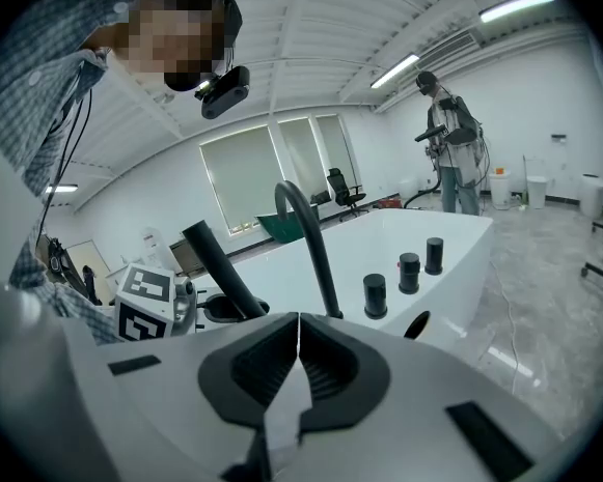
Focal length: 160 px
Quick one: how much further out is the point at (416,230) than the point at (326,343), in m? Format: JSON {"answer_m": 0.73}
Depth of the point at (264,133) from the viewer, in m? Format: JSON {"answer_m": 3.08}
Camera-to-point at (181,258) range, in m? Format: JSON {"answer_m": 2.60}
